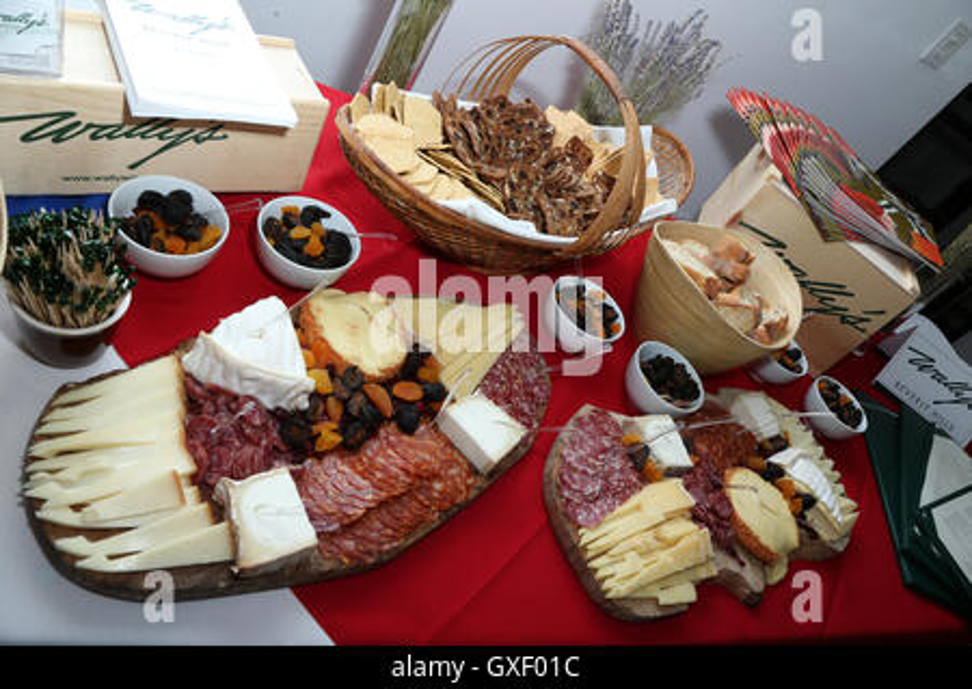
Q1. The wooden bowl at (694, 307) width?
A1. About 8.3 inches.

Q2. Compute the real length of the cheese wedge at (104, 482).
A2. Roughly 5.2 inches.

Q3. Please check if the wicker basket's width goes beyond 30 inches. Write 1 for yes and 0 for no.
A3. 0

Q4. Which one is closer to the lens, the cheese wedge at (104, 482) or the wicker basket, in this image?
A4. The cheese wedge sits closer.

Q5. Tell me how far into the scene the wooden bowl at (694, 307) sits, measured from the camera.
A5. It's about 37.1 inches away.

